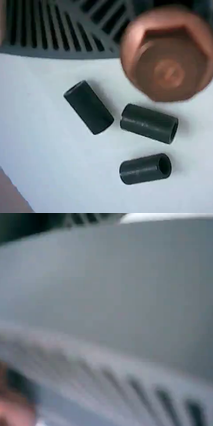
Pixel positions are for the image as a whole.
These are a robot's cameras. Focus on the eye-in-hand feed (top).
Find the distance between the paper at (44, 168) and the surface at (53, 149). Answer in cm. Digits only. 1.9
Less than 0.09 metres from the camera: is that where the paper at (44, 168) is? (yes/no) no
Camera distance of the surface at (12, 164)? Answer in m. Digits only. 0.191
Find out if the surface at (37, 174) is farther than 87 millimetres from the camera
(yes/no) yes
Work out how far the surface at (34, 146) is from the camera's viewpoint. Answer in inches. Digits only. 7.7
